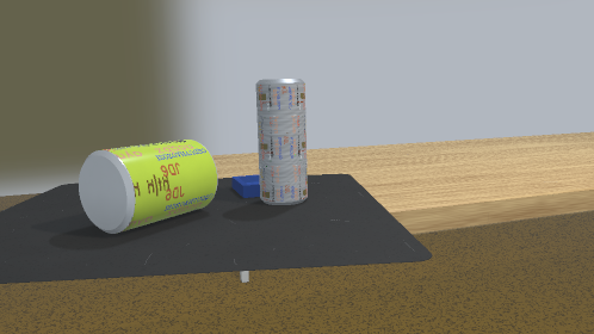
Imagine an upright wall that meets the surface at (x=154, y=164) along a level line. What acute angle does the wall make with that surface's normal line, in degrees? 52°.
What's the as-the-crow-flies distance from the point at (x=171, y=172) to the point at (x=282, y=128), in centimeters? 12.5 cm.
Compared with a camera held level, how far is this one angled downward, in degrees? 9°.
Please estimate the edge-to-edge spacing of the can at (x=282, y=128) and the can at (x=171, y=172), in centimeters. 5.2 cm.
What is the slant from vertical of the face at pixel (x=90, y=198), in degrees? 0°.
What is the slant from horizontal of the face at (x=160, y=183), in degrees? 80°.
